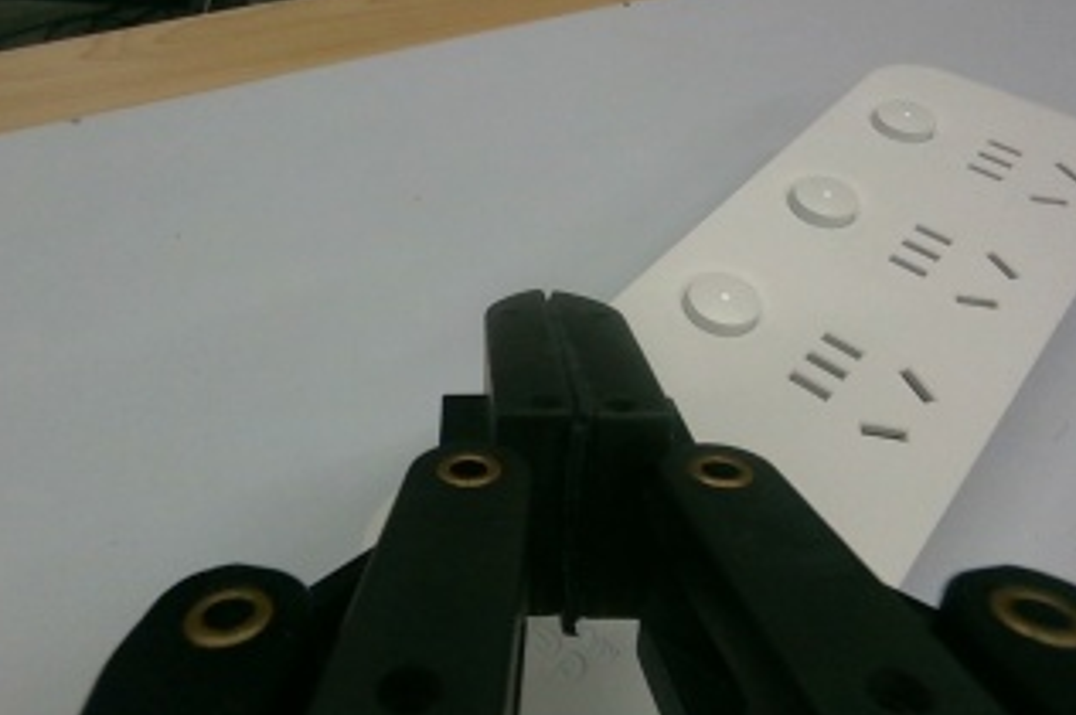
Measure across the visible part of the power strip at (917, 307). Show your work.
Actual size ≈ 6.7 cm
Edge pixels: (735, 195), (1025, 373)
Apparent size = √((1025 - 735)² + (373 - 195)²) = 340 px
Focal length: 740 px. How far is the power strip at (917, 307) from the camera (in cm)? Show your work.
Distance = focal length · actual size / apparent size = 740 · 6.7 / 340 = 14.6 cm
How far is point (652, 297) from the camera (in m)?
0.15
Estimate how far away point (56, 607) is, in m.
0.14
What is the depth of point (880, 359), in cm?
13.6
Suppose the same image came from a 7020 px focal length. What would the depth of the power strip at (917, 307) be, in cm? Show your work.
Distance = focal length · actual size / apparent size = 7020 · 6.7 / 340 = 138.3 cm
